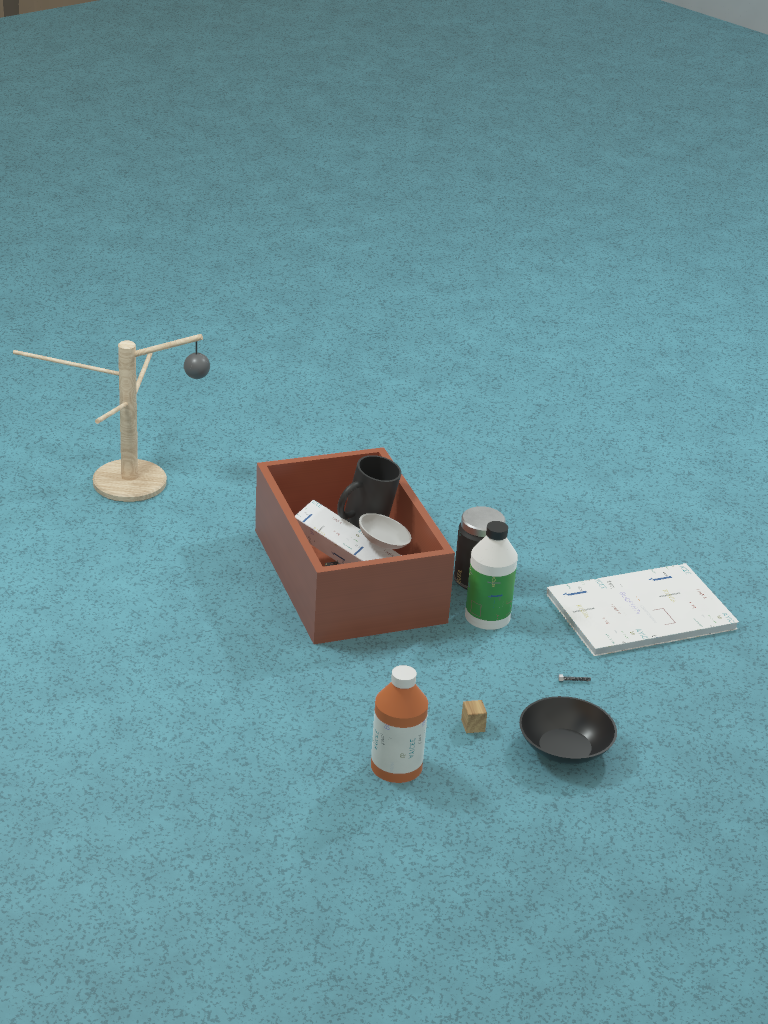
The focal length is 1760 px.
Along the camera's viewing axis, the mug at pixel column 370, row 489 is 251 cm out.
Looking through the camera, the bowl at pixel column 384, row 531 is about 253 cm away.
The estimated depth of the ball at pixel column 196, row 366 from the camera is 262 cm.
